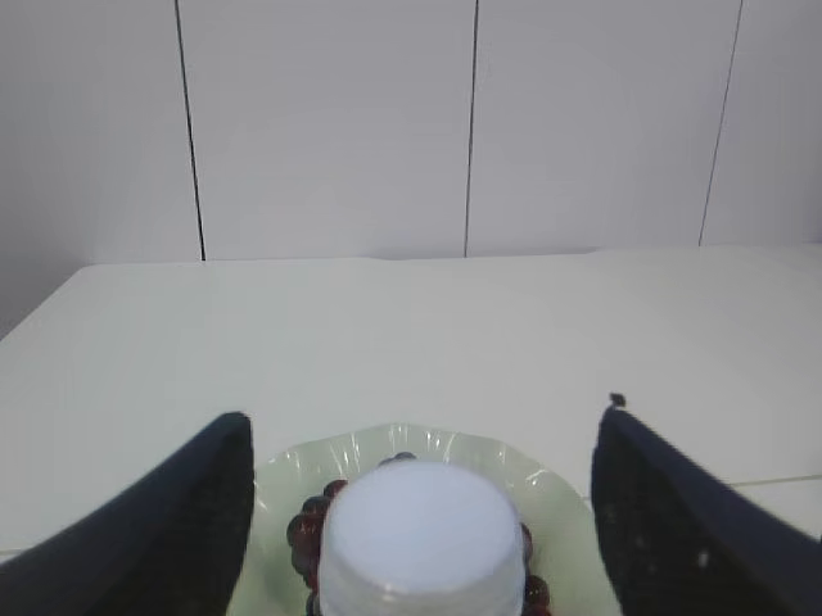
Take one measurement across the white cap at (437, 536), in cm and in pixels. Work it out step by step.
Physical size ≈ 3.8 cm
Edges: (321, 536), (524, 536)
Apparent size = 524 - 321 = 203 px
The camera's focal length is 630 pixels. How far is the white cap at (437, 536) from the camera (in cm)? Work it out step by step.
Depth = focal length * physical size / apparent size = 630 * 3.8 / 203 = 11.8 cm
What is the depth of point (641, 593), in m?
0.098
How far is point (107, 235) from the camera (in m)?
0.901
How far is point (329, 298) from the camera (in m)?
0.799
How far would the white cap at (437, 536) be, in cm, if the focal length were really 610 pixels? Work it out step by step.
Depth = focal length * physical size / apparent size = 610 * 3.8 / 203 = 11.4 cm
